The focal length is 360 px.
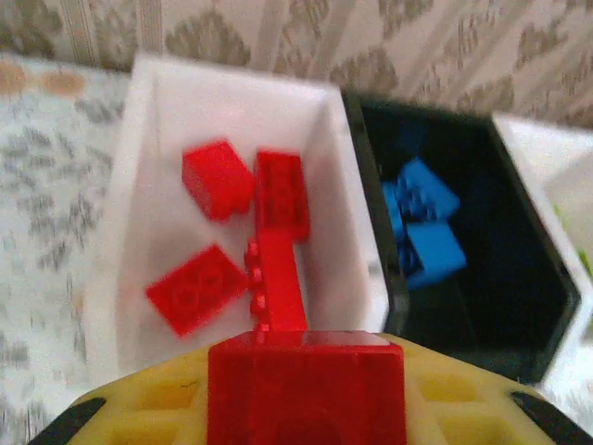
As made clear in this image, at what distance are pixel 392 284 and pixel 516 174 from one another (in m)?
0.137

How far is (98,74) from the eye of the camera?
281 millimetres

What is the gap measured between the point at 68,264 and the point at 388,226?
0.180m

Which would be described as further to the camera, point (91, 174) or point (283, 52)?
point (283, 52)

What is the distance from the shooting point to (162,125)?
0.224 m

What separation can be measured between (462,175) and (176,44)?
24.8 centimetres

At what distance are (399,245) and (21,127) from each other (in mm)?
269

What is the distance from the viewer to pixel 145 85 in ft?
0.620

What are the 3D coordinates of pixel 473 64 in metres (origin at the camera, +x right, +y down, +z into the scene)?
(0.162, -0.148, 0.333)

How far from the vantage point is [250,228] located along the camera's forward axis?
0.245 metres

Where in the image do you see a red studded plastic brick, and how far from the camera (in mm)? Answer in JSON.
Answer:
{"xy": [305, 370], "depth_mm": 51}

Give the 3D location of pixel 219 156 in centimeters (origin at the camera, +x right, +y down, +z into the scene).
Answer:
(-5.1, -4.3, 23.0)

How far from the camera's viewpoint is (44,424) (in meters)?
0.167

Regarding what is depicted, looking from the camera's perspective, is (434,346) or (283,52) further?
(283,52)

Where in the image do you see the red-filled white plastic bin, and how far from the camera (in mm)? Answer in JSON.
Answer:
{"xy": [139, 185], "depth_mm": 177}

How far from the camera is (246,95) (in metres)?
0.218

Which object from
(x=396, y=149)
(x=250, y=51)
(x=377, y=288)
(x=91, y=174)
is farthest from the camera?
(x=250, y=51)

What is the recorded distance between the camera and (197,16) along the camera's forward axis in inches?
10.70

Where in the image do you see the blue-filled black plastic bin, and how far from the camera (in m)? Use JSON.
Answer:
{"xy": [519, 278], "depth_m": 0.220}

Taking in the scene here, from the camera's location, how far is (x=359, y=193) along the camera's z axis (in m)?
0.188
